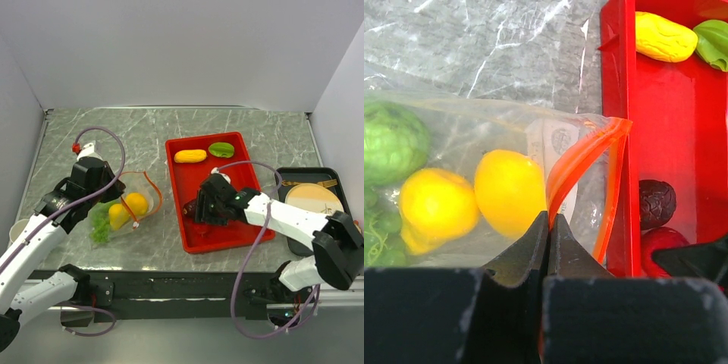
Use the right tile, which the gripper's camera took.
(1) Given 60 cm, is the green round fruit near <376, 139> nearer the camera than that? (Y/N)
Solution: Y.
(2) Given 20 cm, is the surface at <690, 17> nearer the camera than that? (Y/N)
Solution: N.
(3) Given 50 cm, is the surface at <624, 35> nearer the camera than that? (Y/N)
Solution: Y.
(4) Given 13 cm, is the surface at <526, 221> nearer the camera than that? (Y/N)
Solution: N.
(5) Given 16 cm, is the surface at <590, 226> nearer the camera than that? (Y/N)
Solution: N.
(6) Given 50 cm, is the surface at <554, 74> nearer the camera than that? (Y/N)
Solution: Y.
